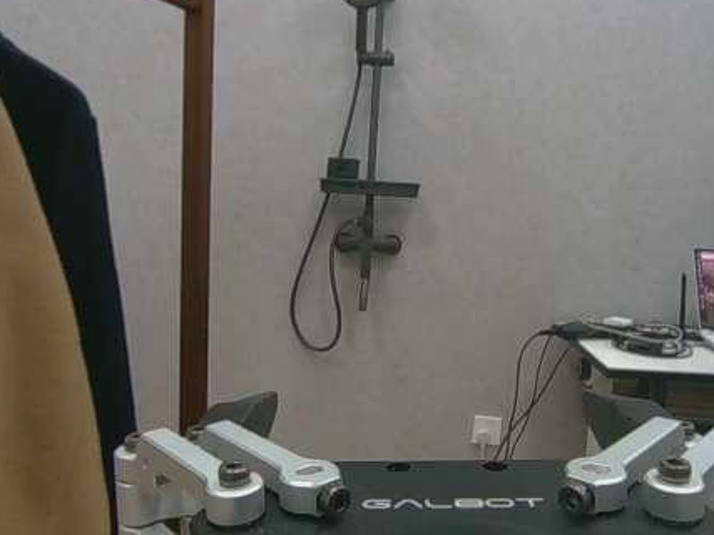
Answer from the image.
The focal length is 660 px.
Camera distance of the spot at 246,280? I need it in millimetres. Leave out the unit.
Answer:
1950
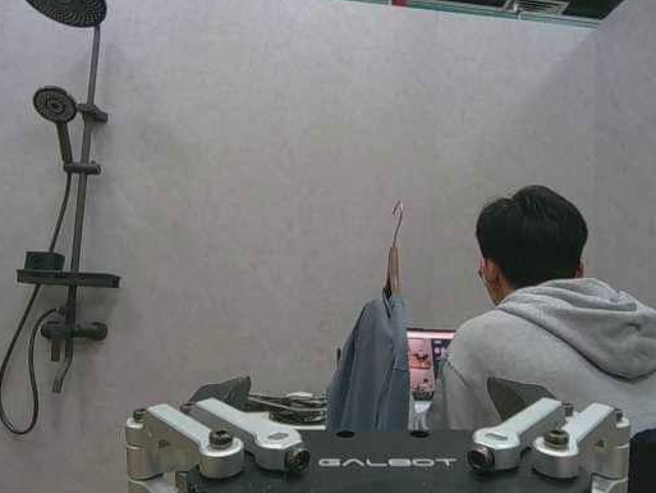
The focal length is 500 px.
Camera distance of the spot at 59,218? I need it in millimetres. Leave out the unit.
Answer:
1634
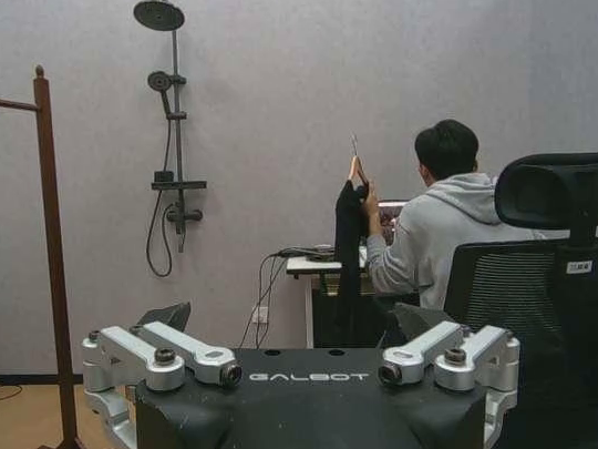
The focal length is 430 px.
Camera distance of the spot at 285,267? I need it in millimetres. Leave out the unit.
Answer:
2284
